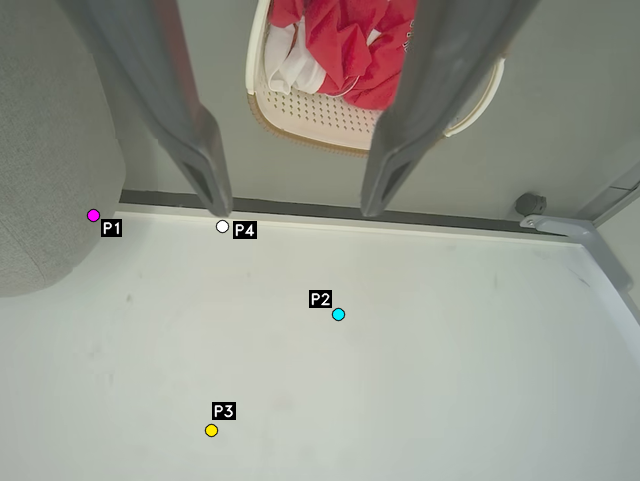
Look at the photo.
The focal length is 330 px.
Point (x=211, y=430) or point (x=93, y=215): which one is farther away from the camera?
Point (x=211, y=430)
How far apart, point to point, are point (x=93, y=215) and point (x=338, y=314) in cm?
44.4 cm
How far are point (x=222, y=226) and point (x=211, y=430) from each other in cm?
36.7 cm
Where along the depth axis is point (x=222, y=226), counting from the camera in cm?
67.5 cm
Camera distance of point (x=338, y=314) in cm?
64.1 cm
